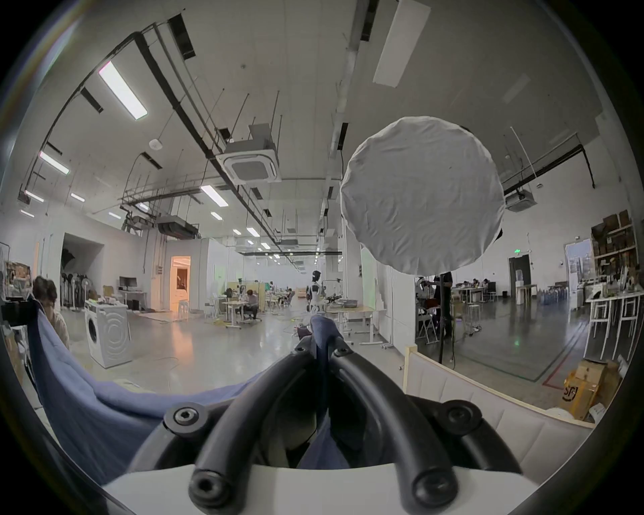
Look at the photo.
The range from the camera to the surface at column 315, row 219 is 28 feet.
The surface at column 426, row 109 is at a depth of 11 feet.
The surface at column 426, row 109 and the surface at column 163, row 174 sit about 28 feet from each other.
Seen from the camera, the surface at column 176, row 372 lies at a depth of 6 feet.
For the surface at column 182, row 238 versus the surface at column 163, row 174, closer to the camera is the surface at column 163, row 174.
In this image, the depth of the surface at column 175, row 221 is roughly 17 feet.
